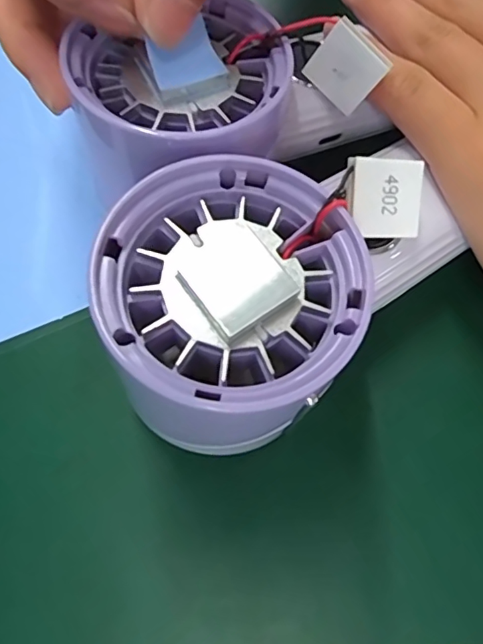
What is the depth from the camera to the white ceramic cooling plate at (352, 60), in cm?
15.6
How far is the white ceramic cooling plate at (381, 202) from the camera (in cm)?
13.5
